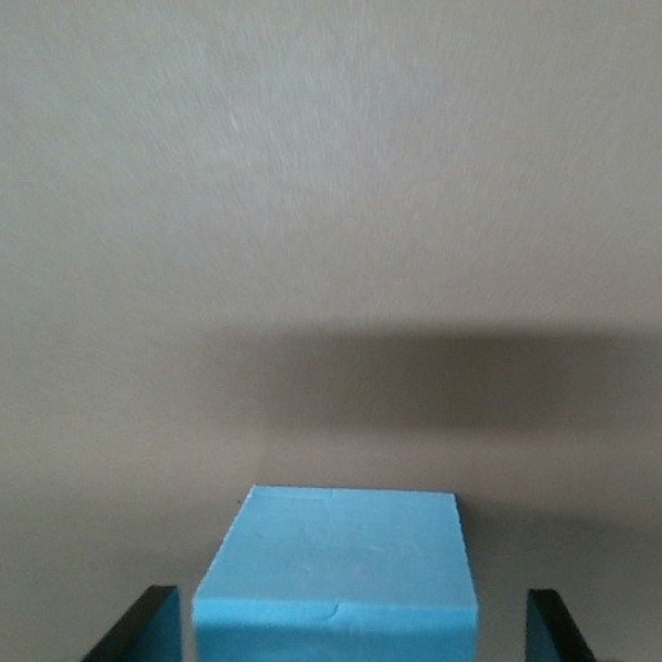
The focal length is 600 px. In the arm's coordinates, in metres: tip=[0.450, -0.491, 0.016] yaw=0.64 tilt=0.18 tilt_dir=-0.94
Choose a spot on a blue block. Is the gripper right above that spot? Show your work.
Blue block: pixel (337, 615)
Spot straight below the gripper: (355, 601)
Gap right in the picture ≈ -0.001 m
Gap up in the picture ≈ 0.024 m (measured in the arm's xy plane; from this camera angle, the point appears below the landing spot)
Picture right, in the arm's axes = (cos(yaw), sin(yaw)) = (cos(0.64), sin(0.64)) = (0.802, 0.597)
Picture up, in the arm's axes = (-sin(yaw), cos(yaw)) = (-0.597, 0.802)
Move = gap right × picture right + gap up × picture up = -0.001 × (0.802, 0.597) + 0.024 × (-0.597, 0.802) = (-0.015, 0.019) m
New position = tip + move = (0.450, -0.491) + (-0.015, 0.019) = (0.435, -0.472) m
Length of the move = √((-0.015)² + 0.019²) = 0.024 m
Lined up (within 0.02 m)? 0.024 ≥ 0.02, so no
